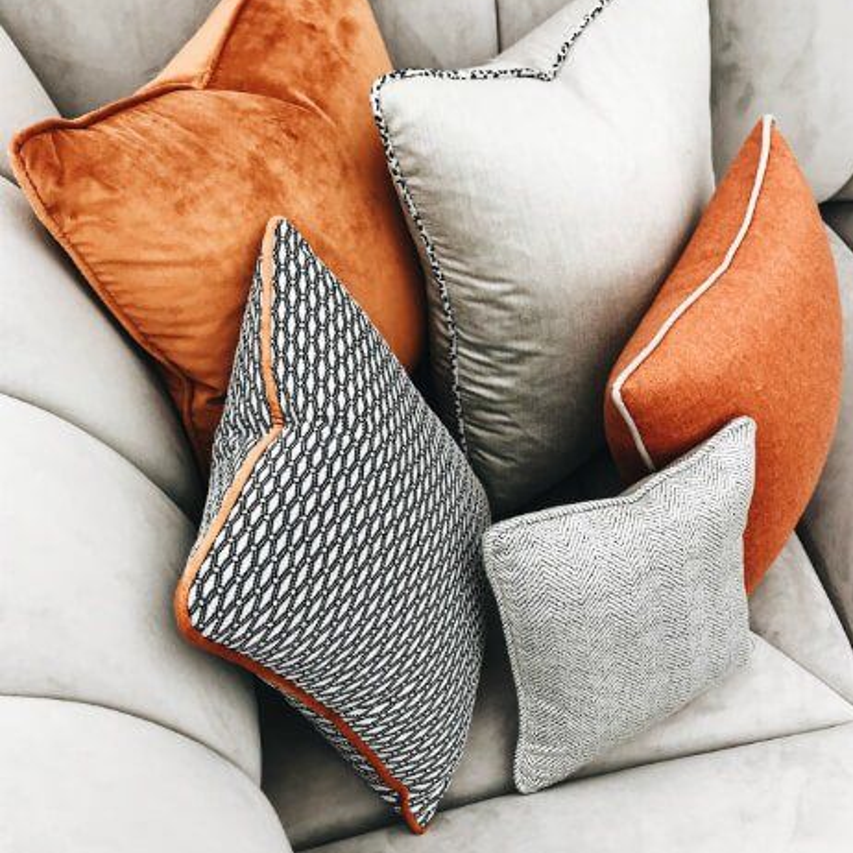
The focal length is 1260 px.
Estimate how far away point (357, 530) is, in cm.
98.7
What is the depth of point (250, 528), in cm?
91.8
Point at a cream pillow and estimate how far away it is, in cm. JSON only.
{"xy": [556, 207], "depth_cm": 115.7}
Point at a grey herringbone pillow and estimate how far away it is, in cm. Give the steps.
Pixel: (623, 606)
Opposite edges: (516, 783), (752, 421)
Apparent size = √((752 − 516)² + (783 − 421)²) = 432 px
Physical size ≈ 38.9 cm
Depth = focal length × physical size ÷ apparent size = 1260 × 38.9 ÷ 432 = 113.5 cm
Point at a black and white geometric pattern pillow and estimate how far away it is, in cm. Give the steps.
Pixel: (342, 534)
Opposite edges: (270, 224), (414, 828)
Apparent size = √((414 − 270)² + (828 − 224)²) = 621 px
Physical size ≈ 49.8 cm
Depth = focal length × physical size ÷ apparent size = 1260 × 49.8 ÷ 621 = 101.0 cm
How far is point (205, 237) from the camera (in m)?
1.064
